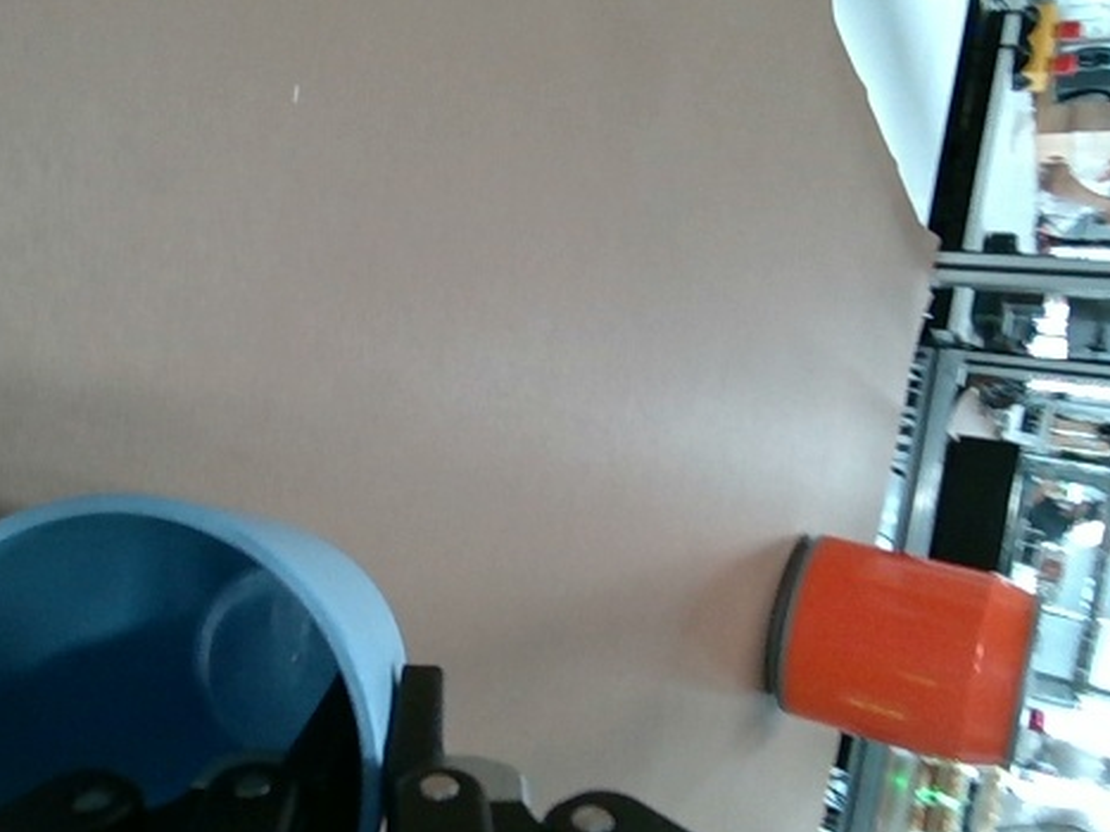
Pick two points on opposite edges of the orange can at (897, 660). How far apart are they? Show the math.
Physical span: about 16.7 cm
Opposite edges: (880, 739), (920, 558)
Span in the image = sqrt((920 - 880)^2 + (739 - 558)^2) = 185 px
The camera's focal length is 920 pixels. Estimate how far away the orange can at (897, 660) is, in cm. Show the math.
Depth = focal length * physical span / span in the image = 920 * 16.7 / 185 = 83.0 cm
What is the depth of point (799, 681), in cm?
85.0
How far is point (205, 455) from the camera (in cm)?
27.0
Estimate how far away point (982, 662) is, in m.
0.76
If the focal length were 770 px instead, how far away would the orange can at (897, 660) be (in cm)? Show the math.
Depth = focal length * physical span / span in the image = 770 * 16.7 / 185 = 69.5 cm
